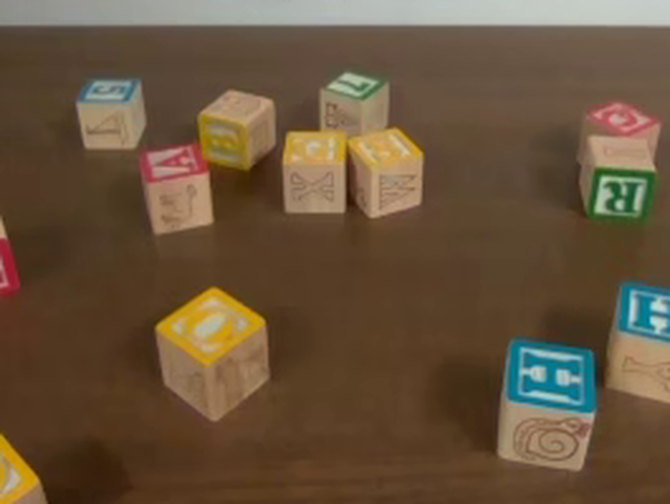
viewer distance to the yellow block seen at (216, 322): 31 cm.
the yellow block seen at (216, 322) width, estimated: 3 cm.
